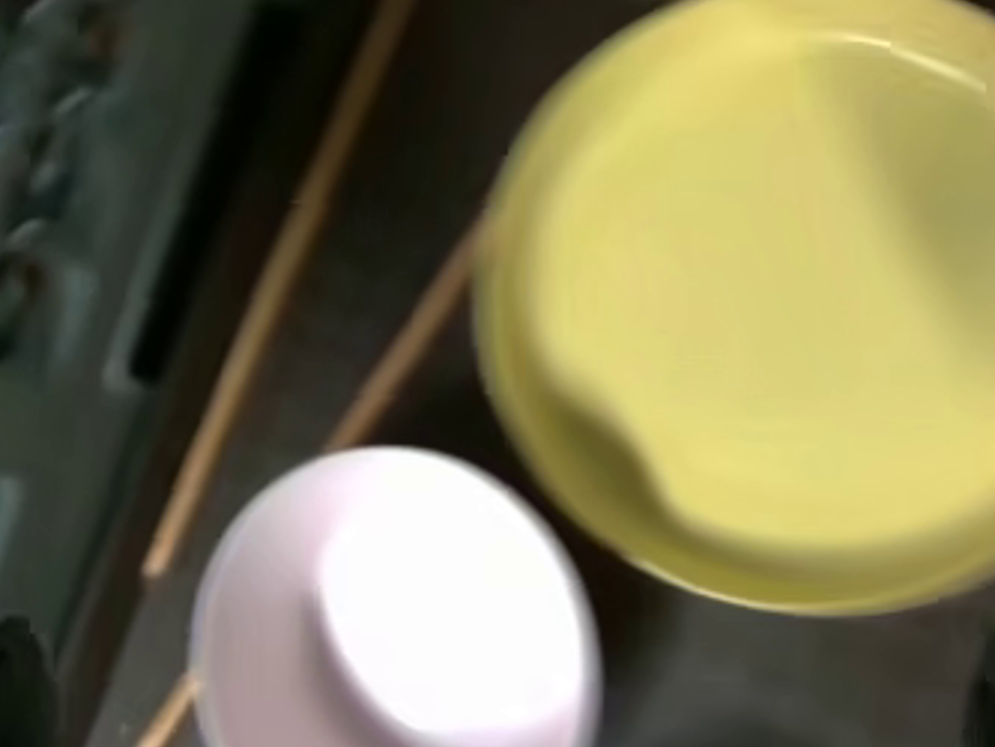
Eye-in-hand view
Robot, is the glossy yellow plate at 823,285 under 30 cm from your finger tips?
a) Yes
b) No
a
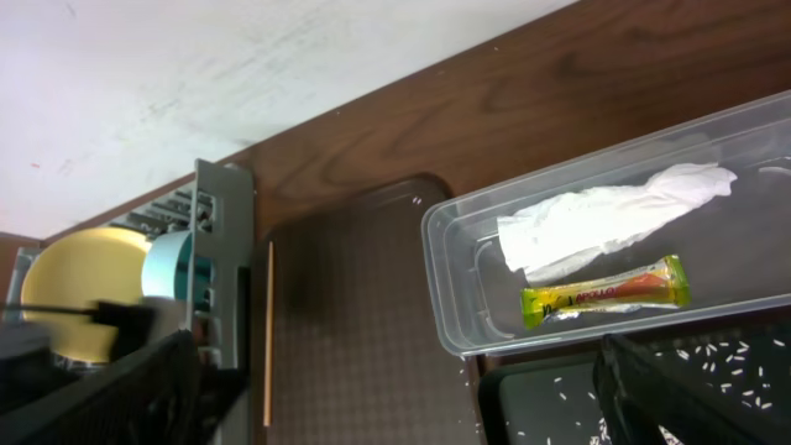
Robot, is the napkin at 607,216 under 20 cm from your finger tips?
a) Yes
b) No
b
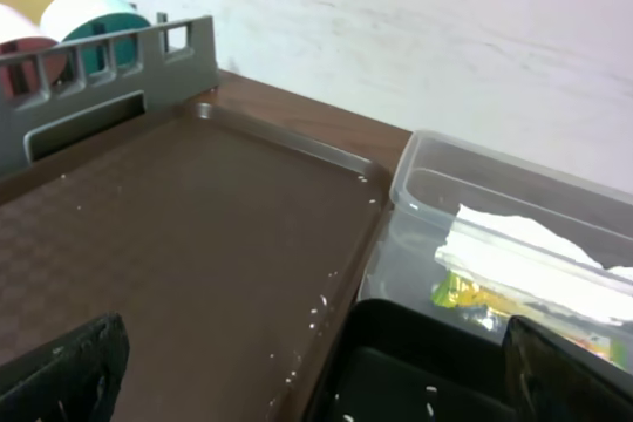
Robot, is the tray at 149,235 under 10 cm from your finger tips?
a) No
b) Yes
a
